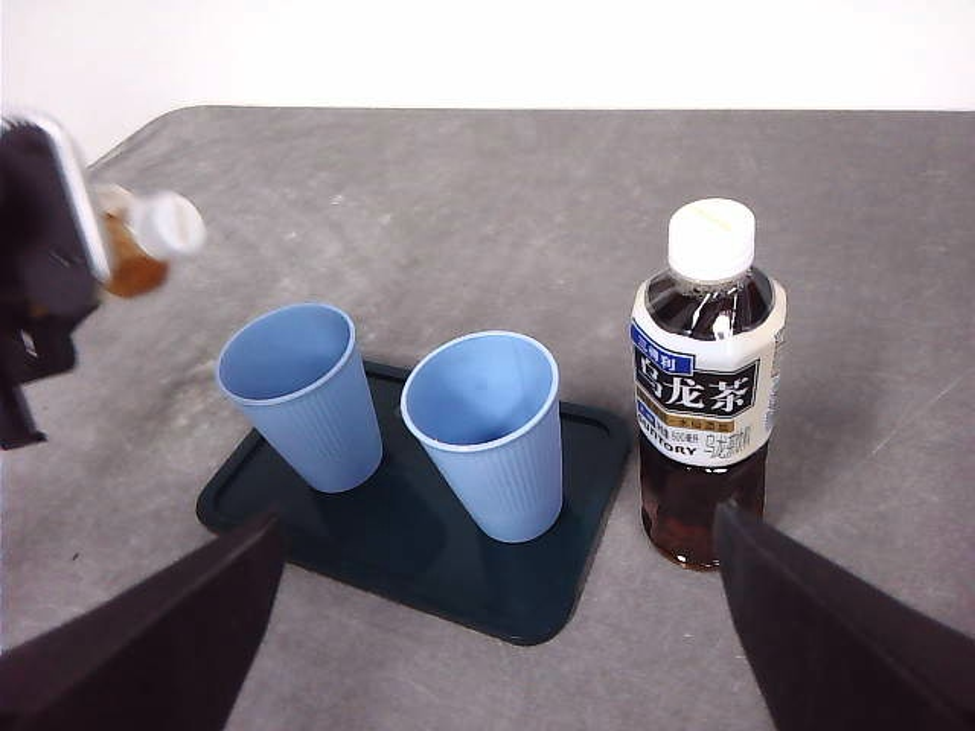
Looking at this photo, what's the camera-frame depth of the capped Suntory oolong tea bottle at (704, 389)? 27.3 cm
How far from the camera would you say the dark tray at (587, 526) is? 40.1 cm
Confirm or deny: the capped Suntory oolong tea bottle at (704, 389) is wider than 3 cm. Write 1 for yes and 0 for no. 1
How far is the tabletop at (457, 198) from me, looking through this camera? 67.9 cm
